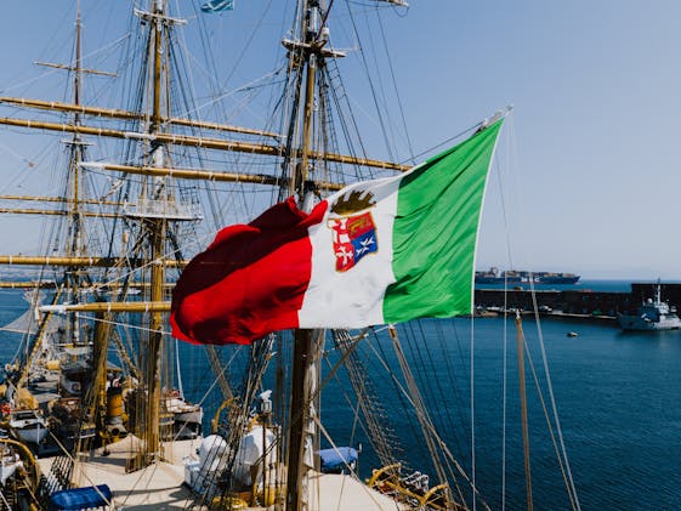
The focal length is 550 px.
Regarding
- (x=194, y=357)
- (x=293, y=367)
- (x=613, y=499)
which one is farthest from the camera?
(x=194, y=357)

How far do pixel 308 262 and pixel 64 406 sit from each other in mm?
25267

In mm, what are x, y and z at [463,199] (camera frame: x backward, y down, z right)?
(-9817, -972, 2118)

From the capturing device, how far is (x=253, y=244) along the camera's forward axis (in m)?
10.5

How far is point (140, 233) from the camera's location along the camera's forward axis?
2298cm

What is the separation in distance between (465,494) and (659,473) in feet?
40.5

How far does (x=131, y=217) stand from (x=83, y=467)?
32.1 ft

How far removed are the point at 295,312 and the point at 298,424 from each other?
8.77ft

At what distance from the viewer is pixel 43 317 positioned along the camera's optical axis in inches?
1618

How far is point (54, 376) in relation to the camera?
46317mm

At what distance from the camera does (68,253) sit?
39.3m

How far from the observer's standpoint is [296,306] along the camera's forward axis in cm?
1000

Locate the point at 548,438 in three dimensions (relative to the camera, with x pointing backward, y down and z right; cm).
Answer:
(-3819, 1227, 1382)

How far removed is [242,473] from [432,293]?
30.8 feet

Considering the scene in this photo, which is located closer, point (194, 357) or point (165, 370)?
point (165, 370)

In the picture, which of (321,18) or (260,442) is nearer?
(321,18)

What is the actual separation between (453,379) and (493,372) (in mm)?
6800

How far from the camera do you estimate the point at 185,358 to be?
66583mm

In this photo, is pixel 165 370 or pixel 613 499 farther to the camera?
pixel 613 499

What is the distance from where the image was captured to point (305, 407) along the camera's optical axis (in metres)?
10.8

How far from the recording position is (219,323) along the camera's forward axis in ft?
33.3

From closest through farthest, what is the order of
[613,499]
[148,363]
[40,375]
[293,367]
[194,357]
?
[293,367] → [148,363] → [613,499] → [40,375] → [194,357]

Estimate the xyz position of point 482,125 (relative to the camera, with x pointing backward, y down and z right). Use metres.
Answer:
(-9.68, -2.22, 2.41)
